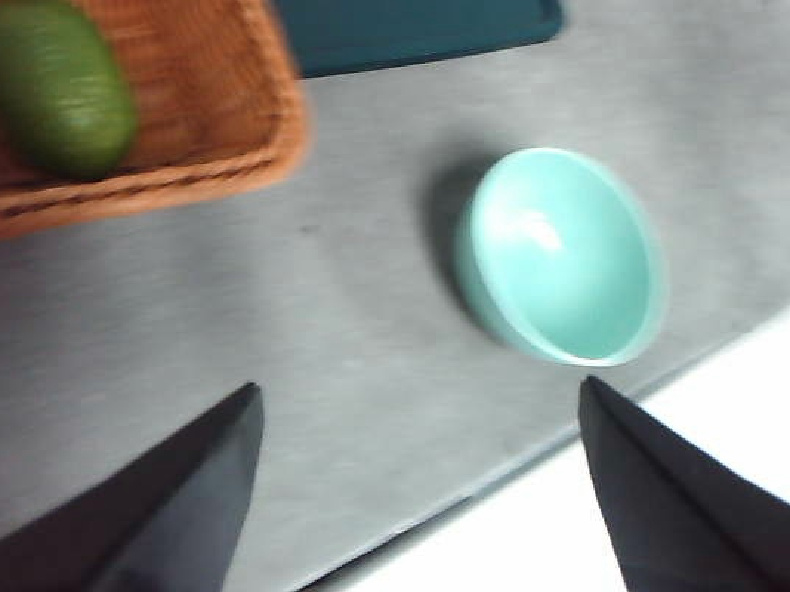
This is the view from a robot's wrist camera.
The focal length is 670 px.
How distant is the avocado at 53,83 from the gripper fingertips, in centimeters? ~21.2 cm.
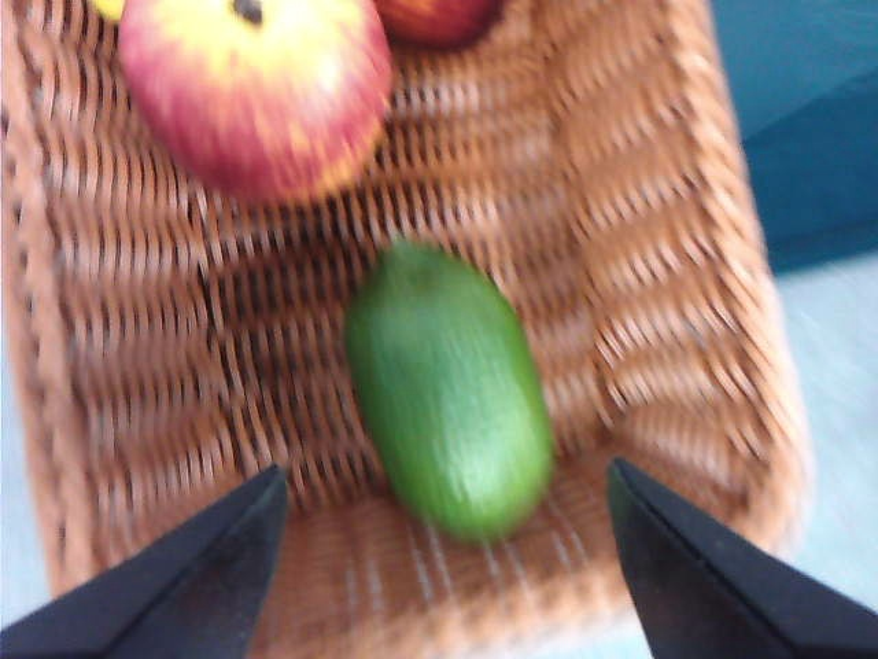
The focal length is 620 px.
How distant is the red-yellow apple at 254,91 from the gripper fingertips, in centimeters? ~10.3 cm.
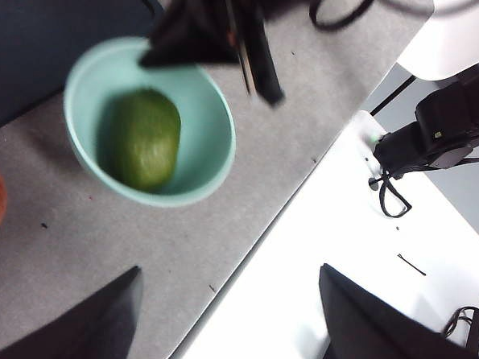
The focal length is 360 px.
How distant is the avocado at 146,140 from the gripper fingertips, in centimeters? ~17.5 cm.
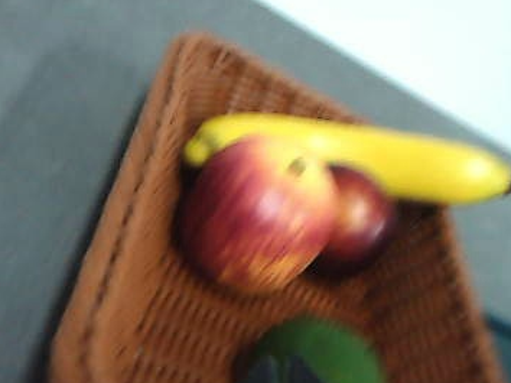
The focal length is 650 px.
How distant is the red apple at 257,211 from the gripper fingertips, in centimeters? ~17.0 cm.
